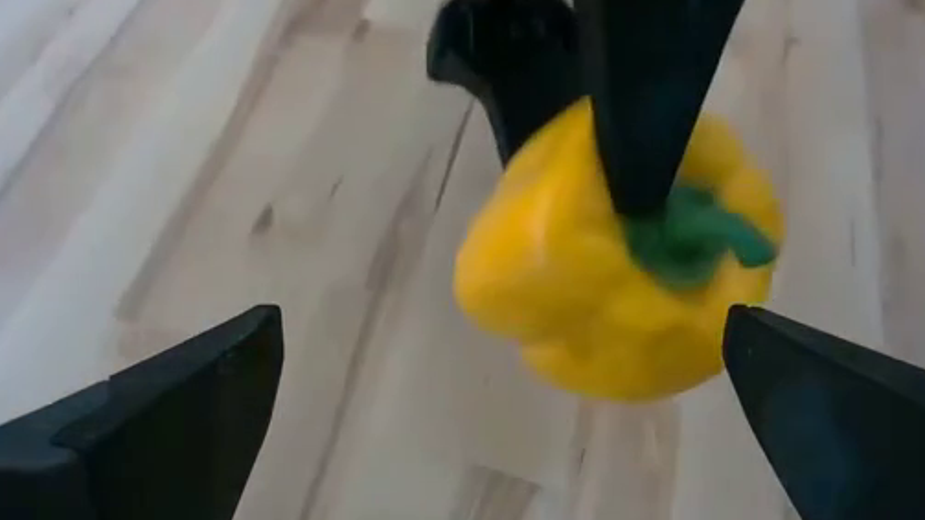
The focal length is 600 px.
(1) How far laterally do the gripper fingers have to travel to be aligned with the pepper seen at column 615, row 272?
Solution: 0.025 meters to the right
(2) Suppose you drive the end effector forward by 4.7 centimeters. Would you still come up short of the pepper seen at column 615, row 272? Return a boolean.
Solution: false
